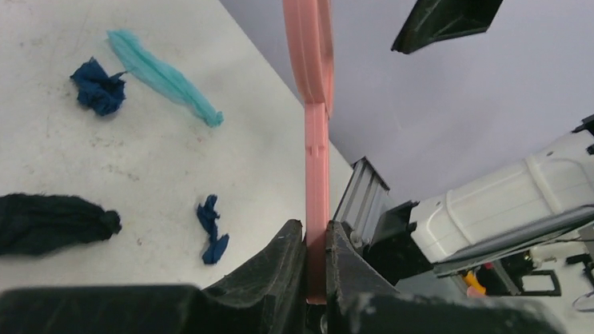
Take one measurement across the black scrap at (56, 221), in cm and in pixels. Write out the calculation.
Physical size ≈ 4.0 cm
Endpoints: (56, 195), (56, 249)
Size in the image = 249 − 195 = 54 px
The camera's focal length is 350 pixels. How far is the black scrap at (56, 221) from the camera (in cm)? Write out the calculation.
Depth = focal length × physical size / size in the image = 350 × 4.0 / 54 = 25.9 cm
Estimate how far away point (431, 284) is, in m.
0.728
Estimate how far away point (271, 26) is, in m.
0.615
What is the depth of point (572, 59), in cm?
52.0
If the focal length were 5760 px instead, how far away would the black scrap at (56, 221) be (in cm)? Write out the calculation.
Depth = focal length × physical size / size in the image = 5760 × 4.0 / 54 = 426.7 cm
